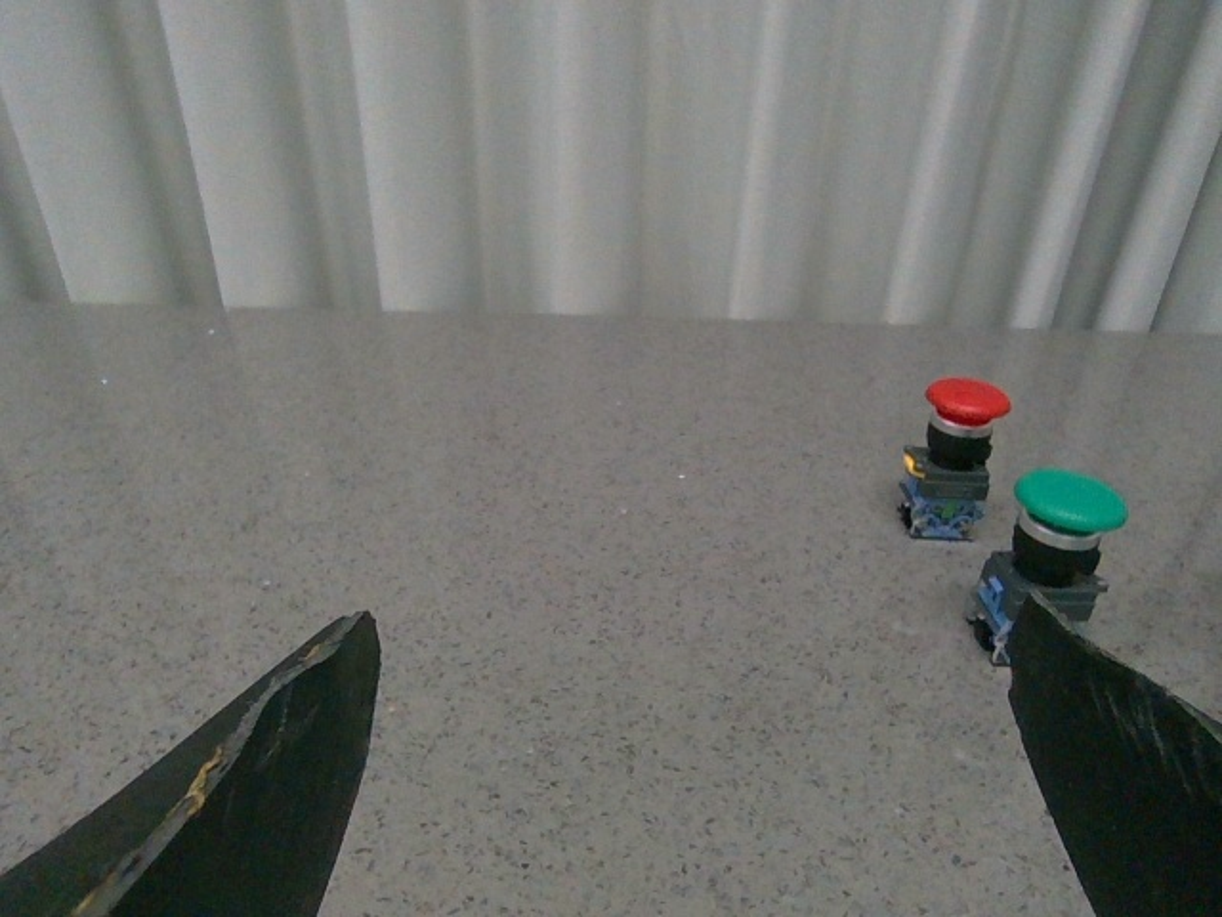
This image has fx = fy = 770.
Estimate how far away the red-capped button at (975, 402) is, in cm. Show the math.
Actual span ≈ 3.6 cm
Edges: (930, 402), (1009, 402)
Apparent span = 1009 - 930 = 79 px
Distance from the camera = focal length * actual span / apparent span = 770 * 3.6 / 79 = 35.1 cm
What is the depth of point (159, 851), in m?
0.060
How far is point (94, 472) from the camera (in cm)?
43.8
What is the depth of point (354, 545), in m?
0.378
